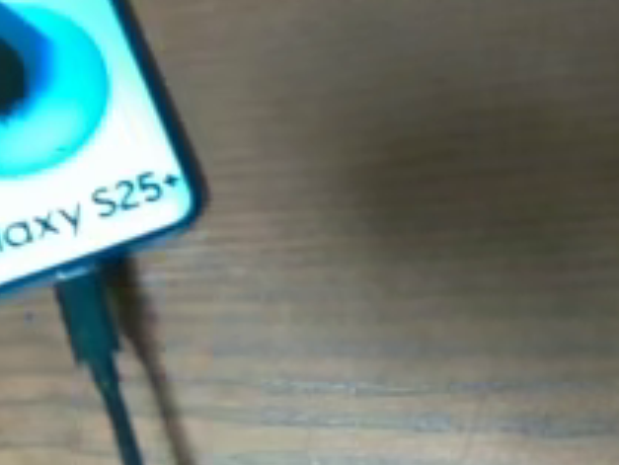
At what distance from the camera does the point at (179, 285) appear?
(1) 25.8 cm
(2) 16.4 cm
1
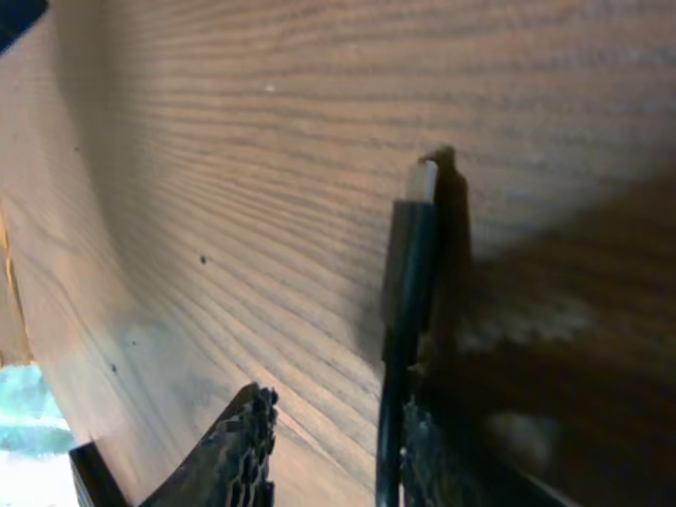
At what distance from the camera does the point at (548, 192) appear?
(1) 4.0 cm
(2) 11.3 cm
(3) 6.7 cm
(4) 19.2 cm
3
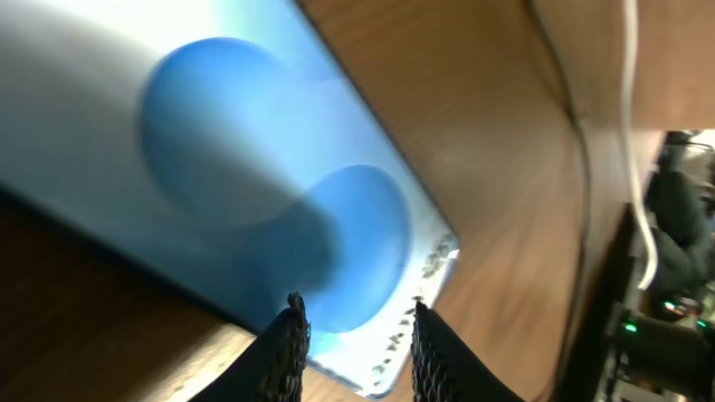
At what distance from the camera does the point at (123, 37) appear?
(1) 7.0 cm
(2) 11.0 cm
1
